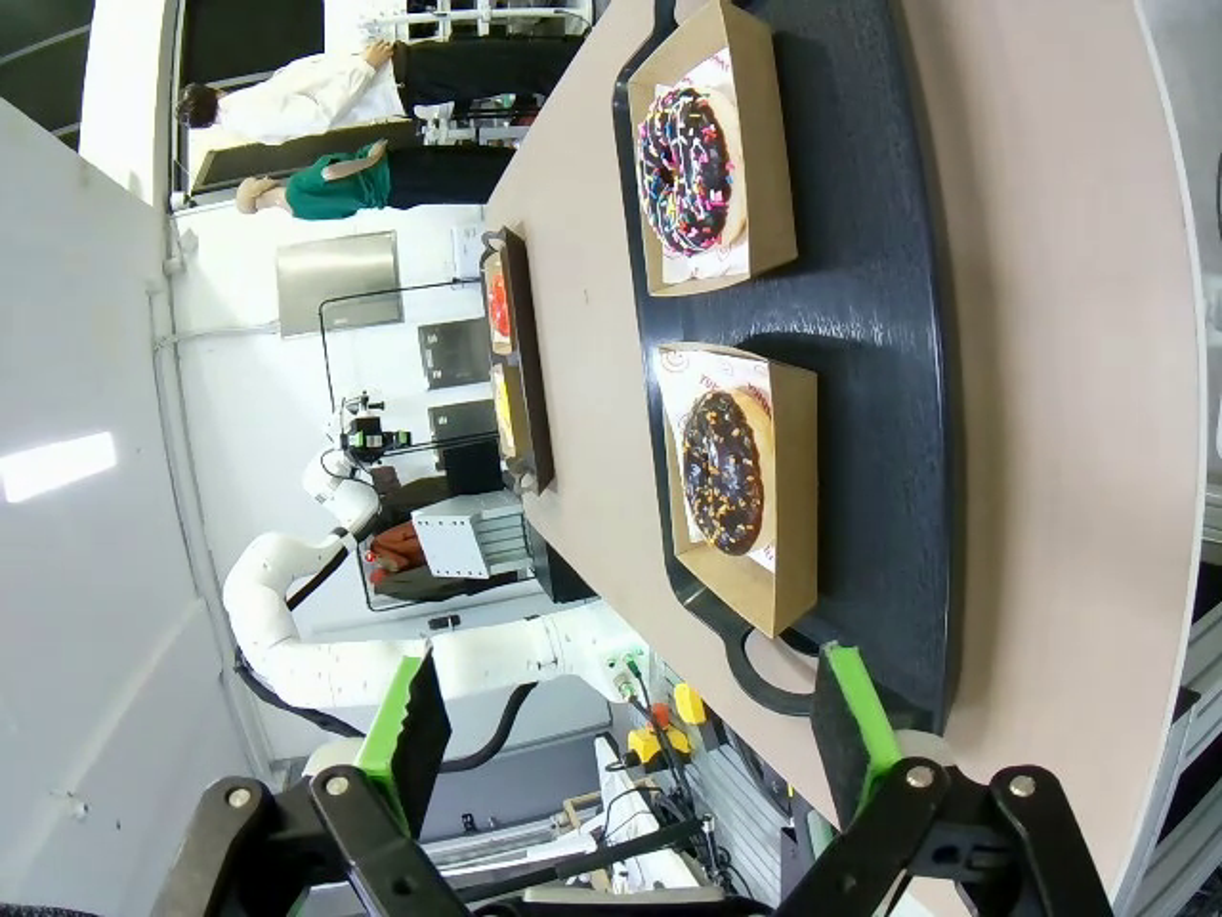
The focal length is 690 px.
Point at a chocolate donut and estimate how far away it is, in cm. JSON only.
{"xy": [722, 472], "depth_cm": 37.8}
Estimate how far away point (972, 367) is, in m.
0.236
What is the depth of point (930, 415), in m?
0.256
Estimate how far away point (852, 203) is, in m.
0.275
